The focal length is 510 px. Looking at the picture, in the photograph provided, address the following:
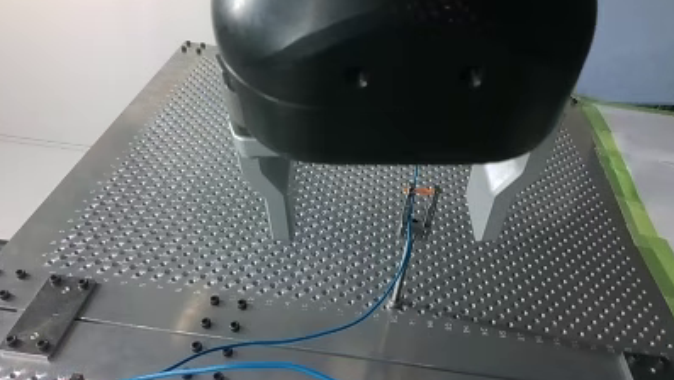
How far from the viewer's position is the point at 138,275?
58.1cm

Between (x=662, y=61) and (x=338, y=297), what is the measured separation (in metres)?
0.907

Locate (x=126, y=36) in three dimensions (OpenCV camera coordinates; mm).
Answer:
(-636, -464, 1590)

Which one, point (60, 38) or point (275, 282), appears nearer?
point (275, 282)

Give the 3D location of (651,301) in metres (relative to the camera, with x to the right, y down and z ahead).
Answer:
(0.382, 0.135, 0.620)

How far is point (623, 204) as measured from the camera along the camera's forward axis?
0.780 meters

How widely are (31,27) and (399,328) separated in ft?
5.213

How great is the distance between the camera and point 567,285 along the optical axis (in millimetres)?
629

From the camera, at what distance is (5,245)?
599 mm

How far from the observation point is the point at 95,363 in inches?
19.26

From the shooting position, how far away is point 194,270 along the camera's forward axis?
59.5 cm

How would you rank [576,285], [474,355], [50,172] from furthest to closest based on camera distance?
[50,172], [576,285], [474,355]

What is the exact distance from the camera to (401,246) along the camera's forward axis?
2.161 feet

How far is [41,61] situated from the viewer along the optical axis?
5.510 feet

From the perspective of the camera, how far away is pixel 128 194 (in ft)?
2.266

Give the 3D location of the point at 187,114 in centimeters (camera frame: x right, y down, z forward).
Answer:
(-24.9, -12.6, 87.0)

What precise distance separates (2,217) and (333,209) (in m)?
1.366

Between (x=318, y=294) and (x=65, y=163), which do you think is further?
(x=65, y=163)

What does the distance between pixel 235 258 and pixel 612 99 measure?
90.2 centimetres

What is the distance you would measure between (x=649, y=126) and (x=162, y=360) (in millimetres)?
971

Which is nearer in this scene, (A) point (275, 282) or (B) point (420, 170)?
(A) point (275, 282)

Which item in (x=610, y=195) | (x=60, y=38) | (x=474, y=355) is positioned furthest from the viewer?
(x=60, y=38)

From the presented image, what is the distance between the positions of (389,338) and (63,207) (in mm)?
438
